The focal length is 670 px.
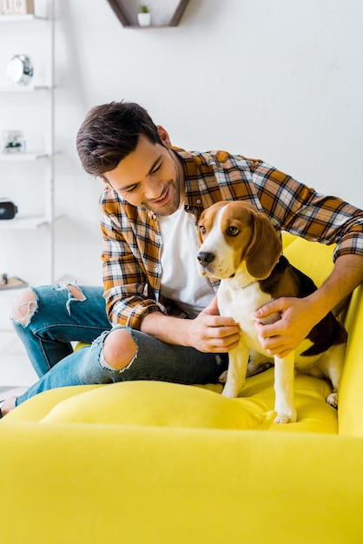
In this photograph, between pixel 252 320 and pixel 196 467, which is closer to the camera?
pixel 196 467

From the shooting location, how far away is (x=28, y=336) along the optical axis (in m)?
2.18

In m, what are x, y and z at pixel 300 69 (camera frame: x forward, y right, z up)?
(3.02, 0.54, 0.91)

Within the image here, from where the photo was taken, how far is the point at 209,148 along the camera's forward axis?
3193mm

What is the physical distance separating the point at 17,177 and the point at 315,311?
90.0 inches

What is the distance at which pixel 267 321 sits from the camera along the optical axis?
5.01ft

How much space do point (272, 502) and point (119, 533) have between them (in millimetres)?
242

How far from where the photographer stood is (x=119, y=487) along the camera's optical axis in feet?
3.37

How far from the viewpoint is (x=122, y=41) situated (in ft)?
10.3

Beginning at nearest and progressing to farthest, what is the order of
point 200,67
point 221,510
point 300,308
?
1. point 221,510
2. point 300,308
3. point 200,67

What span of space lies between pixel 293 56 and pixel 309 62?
0.08 metres

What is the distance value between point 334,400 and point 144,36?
2101 mm

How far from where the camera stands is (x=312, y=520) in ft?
3.23

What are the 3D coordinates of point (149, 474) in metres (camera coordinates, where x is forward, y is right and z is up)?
(1.02, -0.05, -0.31)

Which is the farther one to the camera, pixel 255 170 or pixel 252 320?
pixel 255 170

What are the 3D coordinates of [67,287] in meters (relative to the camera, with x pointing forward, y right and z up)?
(2.20, -0.38, -0.05)

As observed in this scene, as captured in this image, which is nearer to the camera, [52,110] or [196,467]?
[196,467]

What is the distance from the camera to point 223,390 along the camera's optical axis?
68.9 inches

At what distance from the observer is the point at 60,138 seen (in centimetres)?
334

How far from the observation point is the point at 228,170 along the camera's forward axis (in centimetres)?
189

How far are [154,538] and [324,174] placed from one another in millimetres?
2348

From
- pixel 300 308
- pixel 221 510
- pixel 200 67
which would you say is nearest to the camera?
pixel 221 510

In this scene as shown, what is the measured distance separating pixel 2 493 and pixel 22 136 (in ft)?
8.20
